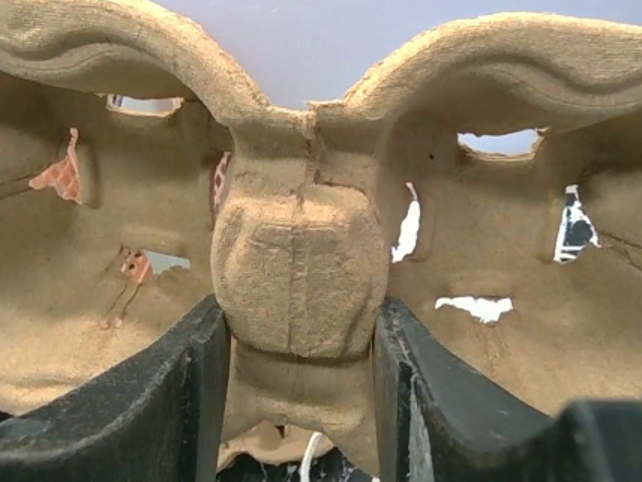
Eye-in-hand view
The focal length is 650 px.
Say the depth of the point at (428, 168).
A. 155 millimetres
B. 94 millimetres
A
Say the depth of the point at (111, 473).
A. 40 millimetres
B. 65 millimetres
B
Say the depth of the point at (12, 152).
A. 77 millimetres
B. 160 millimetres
B
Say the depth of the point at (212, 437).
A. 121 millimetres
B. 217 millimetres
A
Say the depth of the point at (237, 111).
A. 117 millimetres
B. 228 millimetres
A
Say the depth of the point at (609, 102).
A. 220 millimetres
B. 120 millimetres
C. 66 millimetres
B
